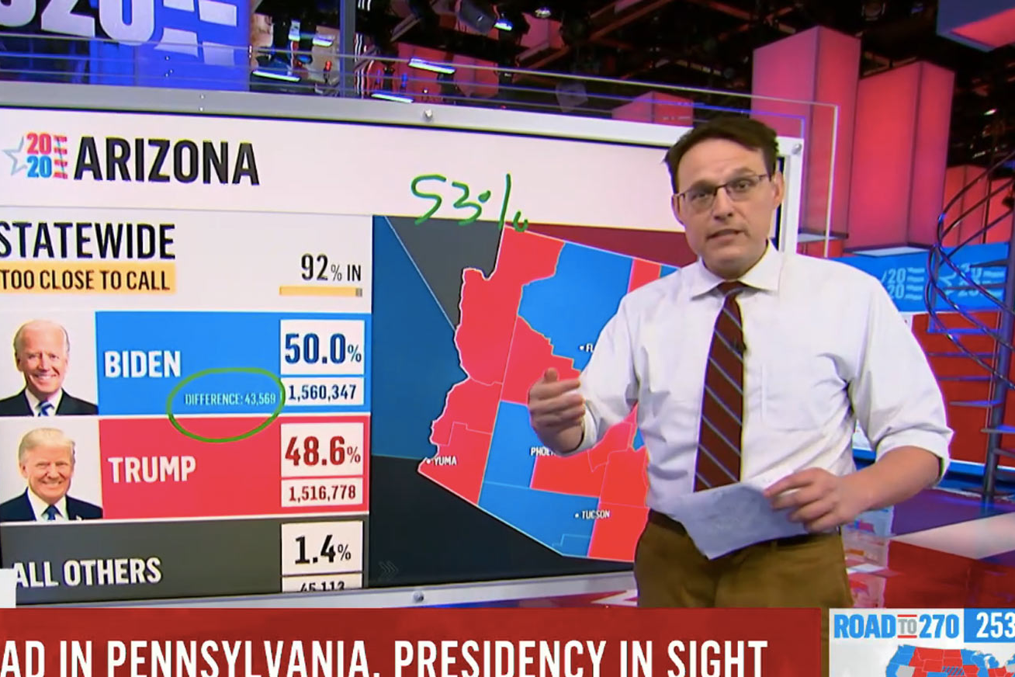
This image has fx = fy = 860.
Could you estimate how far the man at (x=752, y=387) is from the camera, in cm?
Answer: 132.8 cm
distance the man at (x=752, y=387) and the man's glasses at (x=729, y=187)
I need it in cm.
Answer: 30.4 cm
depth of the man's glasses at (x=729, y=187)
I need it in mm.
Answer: 1290 mm
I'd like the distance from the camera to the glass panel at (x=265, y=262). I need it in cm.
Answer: 148.3 cm
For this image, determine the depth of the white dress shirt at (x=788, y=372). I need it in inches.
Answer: 51.8 in
